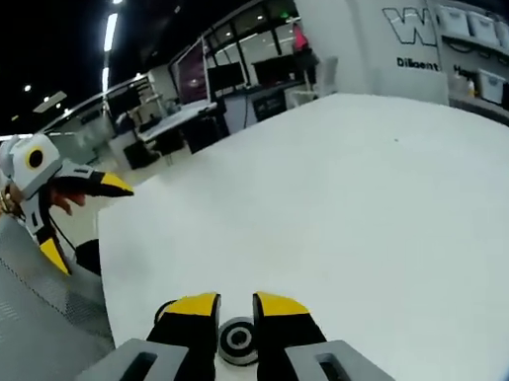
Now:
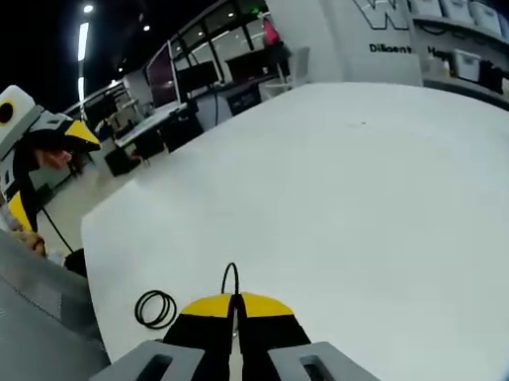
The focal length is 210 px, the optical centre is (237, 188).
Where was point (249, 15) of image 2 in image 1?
[278, 19]
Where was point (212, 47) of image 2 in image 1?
[239, 49]
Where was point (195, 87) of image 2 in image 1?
[221, 87]
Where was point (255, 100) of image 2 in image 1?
[280, 105]
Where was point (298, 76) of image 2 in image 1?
[326, 85]
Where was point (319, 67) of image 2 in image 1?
[346, 77]
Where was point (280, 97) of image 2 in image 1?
[308, 105]
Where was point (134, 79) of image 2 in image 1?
[160, 74]
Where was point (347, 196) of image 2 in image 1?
[376, 217]
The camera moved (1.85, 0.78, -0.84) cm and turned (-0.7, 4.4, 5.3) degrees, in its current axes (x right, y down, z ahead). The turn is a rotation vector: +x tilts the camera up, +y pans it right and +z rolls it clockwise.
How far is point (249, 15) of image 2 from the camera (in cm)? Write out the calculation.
Match in image 1: (278, 19)
Lens distortion: too large to triangulate
Depth by eye ≈ 248.6 cm
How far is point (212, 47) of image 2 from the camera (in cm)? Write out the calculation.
Match in image 1: (239, 49)
Lens distortion: too large to triangulate
Depth by eye ≈ 325.7 cm
